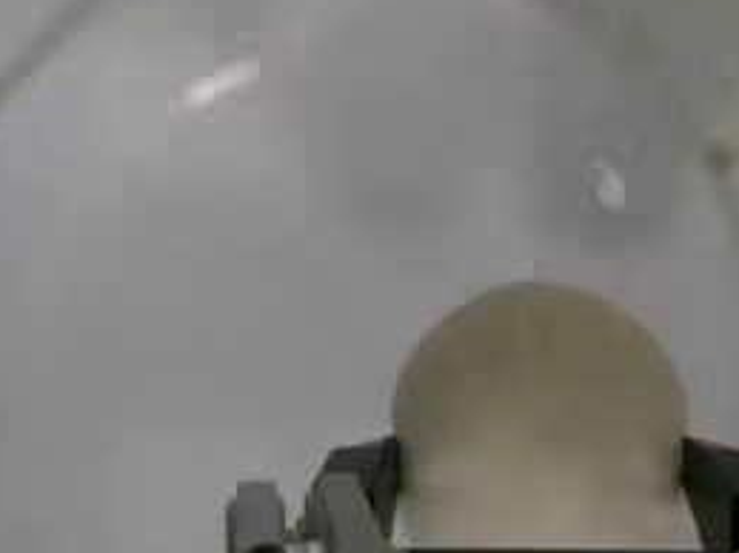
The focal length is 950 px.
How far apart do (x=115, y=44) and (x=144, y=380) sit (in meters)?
0.115

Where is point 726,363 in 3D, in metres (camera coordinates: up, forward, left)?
(-0.035, 0.360, -0.141)

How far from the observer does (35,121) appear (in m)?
0.329

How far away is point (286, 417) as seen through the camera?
34.8 cm

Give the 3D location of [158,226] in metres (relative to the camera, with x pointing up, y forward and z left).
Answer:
(0.018, 0.343, 0.072)

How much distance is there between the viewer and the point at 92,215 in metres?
0.338

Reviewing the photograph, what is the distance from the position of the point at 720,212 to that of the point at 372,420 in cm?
15.7

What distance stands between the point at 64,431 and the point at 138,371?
0.030 meters

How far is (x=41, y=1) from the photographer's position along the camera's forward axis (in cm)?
34.9

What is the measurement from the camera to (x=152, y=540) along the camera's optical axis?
34.1 centimetres

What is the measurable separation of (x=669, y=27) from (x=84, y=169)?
0.729 feet

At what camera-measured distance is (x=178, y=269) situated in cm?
34.5

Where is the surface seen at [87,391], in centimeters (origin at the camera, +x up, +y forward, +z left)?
(-3.9, 33.9, 9.4)

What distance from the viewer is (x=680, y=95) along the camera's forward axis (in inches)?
13.85

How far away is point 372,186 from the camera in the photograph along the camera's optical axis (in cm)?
35.1

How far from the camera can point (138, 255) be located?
0.342 m

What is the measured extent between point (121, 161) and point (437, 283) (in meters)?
0.119

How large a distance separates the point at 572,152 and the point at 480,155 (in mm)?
36
